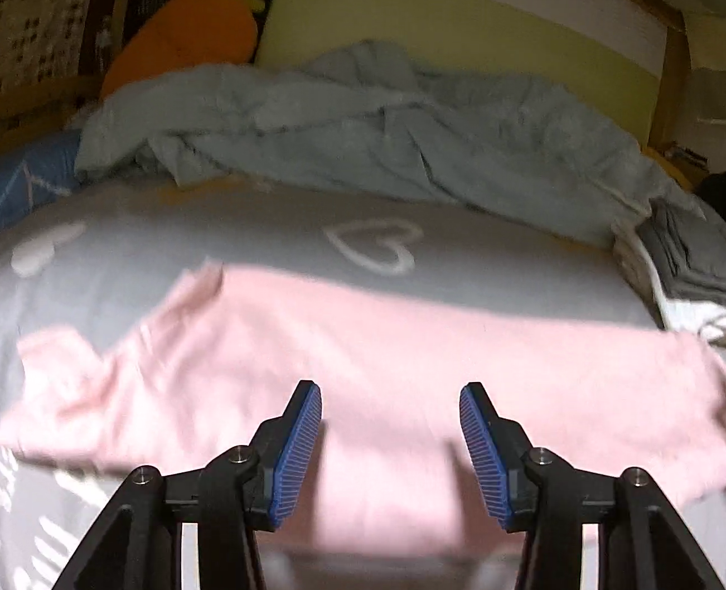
(1) The point at (x=429, y=78) — depth in centimetres? A rough figure will do.
Solution: 80 centimetres
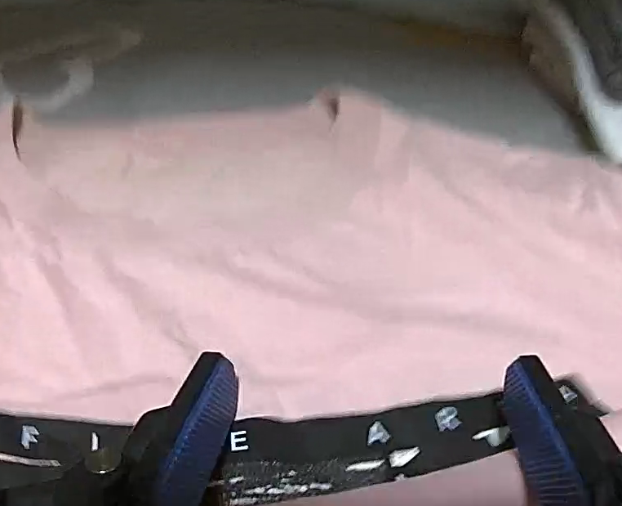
(2) The point at (x=574, y=455) — depth in centimetres? A rough figure will do.
Solution: 8 centimetres
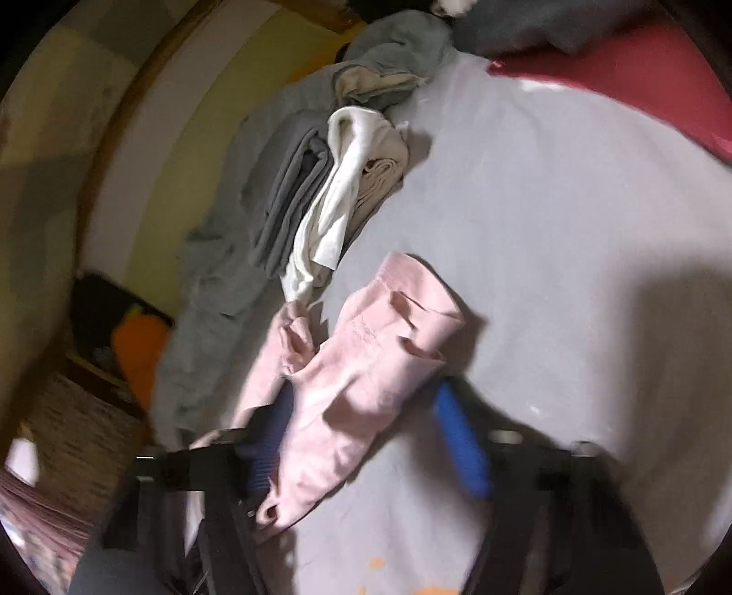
(3) The point at (x=144, y=419) — depth in centimetres? A rough figure will do.
Solution: 103 centimetres
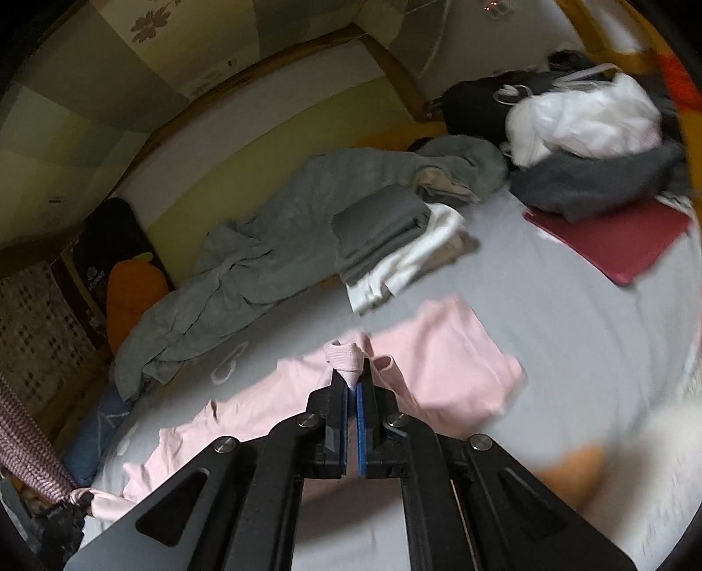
(4) The point at (x=200, y=211) — depth in centimetres? A rough figure will do.
Solution: 106 centimetres
